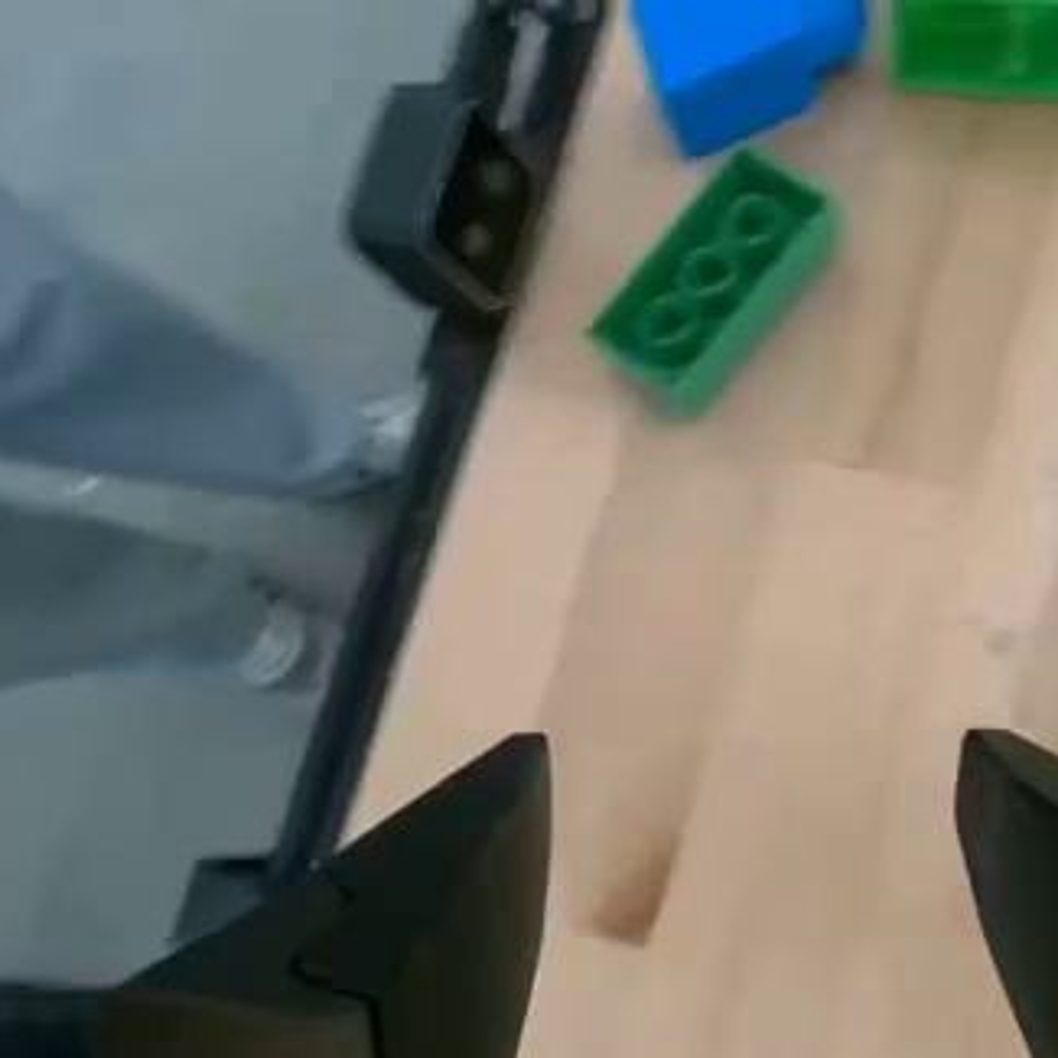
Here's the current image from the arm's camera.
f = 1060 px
Is the green brick at 711,278 narrow enough for the jaws at an opening of 0.02 m?
Answer: no
In this photo, which way must the blue brick at 740,50 travel vertically to reach the green brick at 711,278: up or down?
Answer: down
